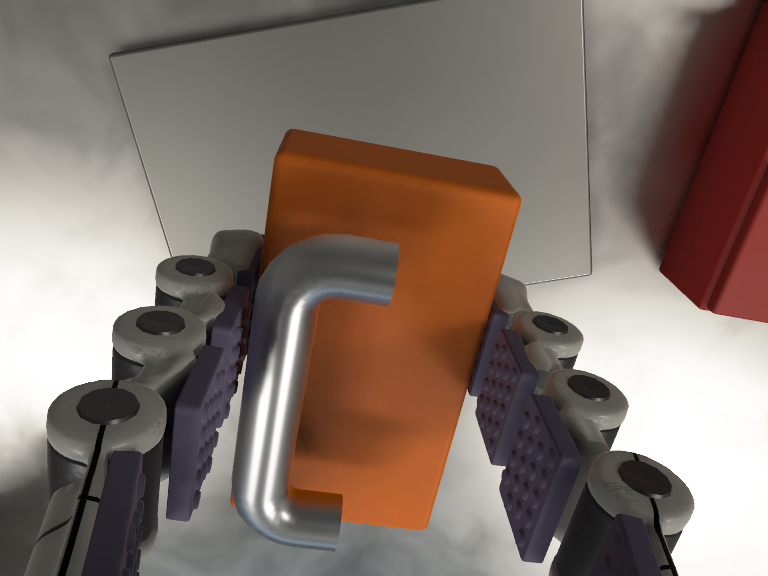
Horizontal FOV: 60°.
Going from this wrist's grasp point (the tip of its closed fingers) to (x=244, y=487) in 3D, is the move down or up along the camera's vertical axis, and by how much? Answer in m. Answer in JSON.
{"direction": "down", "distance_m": 0.031}

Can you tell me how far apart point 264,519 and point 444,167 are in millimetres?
82

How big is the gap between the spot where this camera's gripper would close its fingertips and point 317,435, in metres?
0.028

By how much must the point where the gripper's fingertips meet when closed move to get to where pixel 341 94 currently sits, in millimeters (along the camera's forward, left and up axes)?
(166, 16, 101)

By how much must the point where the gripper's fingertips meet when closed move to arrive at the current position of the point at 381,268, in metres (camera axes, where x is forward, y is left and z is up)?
(-0.034, -0.003, 0.012)

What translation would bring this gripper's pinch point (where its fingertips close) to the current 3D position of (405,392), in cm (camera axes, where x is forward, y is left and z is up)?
(0.0, -0.9, -1.4)

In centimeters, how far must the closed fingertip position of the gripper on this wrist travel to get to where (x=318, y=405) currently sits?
2.1

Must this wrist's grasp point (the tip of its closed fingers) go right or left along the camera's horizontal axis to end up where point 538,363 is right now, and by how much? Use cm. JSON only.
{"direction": "right", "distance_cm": 3.3}

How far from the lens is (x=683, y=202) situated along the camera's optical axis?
0.350 metres

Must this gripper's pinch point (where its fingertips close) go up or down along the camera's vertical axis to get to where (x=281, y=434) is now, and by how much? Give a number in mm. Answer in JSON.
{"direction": "down", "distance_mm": 19}

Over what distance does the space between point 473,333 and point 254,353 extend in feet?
0.159

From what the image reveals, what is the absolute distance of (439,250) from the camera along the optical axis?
0.136 metres

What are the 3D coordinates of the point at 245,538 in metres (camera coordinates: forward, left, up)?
(0.436, 0.091, -0.165)

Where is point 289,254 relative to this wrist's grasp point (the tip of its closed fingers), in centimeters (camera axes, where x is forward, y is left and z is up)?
(-3.3, 1.3, 1.5)

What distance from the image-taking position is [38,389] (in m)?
0.386

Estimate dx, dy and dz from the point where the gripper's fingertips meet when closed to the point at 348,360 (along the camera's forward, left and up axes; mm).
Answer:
(-4, 4, -7)

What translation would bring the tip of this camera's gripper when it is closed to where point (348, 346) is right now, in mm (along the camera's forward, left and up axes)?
(-5, 4, -4)

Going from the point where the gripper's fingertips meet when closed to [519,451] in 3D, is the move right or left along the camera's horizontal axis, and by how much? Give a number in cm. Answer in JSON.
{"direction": "right", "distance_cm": 2.8}

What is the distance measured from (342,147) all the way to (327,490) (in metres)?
0.081

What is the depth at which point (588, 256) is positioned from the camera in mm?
353
